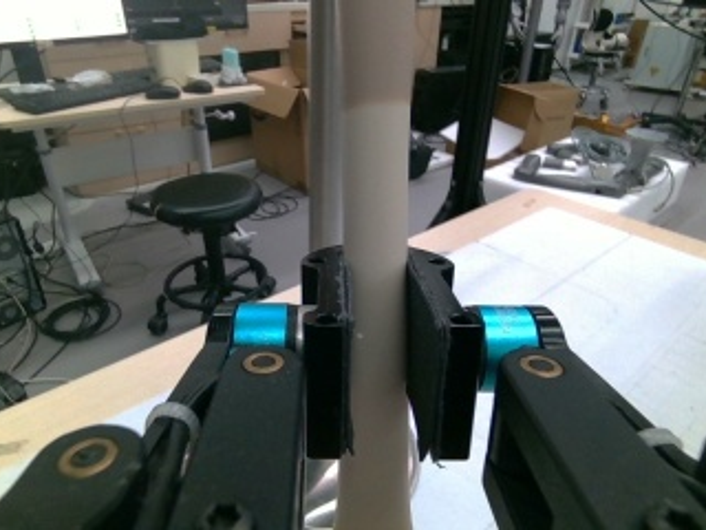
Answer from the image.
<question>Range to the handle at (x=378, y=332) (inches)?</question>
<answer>3.8 in, roughly.</answer>
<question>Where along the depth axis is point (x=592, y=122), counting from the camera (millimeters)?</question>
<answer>Its depth is about 3271 mm.</answer>
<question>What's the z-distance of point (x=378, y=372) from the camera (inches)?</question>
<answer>It's roughly 3.8 in from the lens.</answer>
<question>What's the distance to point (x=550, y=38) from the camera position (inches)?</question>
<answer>Approximately 145.7 in.</answer>
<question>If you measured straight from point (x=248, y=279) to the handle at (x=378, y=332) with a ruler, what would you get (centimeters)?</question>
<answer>I'd say 167.8 cm.</answer>
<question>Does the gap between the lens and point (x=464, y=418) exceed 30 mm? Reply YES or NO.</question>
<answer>YES.</answer>
